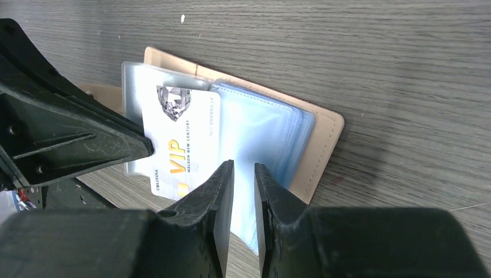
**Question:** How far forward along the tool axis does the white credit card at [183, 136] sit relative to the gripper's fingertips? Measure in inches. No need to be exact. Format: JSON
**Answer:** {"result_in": 1}

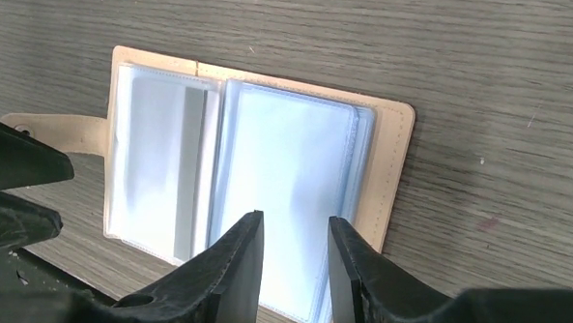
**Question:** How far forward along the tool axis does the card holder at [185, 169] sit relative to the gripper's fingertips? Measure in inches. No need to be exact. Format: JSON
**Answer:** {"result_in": 2}

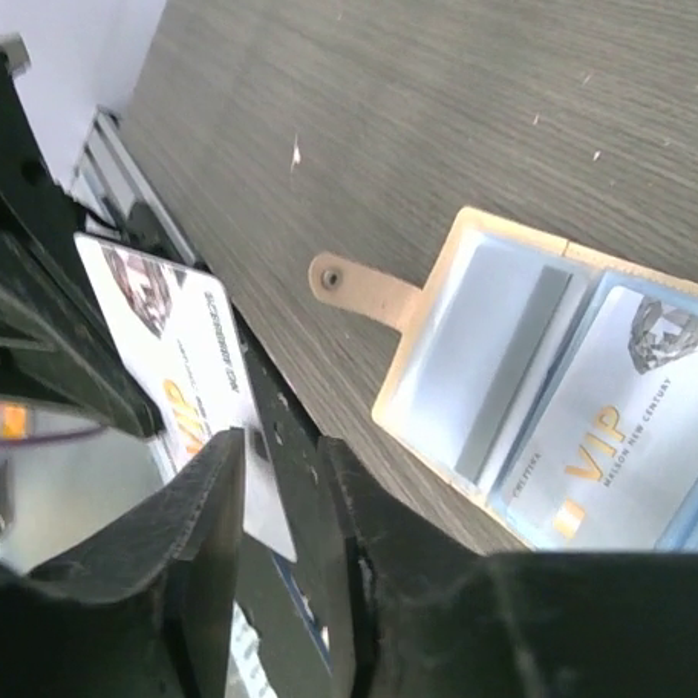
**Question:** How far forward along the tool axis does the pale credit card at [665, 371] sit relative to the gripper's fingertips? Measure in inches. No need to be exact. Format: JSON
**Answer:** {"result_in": 2}

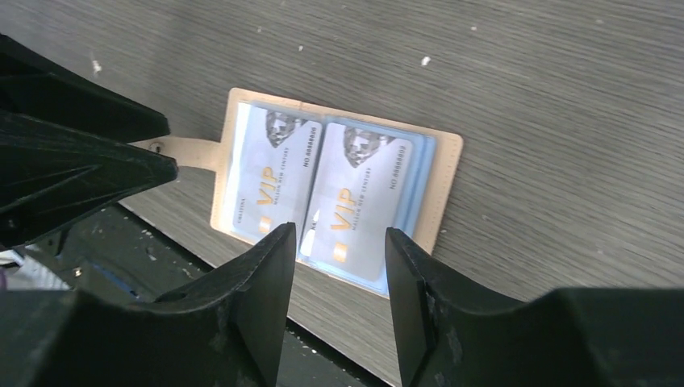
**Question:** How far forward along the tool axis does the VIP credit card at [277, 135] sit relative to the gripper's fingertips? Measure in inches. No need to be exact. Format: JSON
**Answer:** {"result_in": 4}

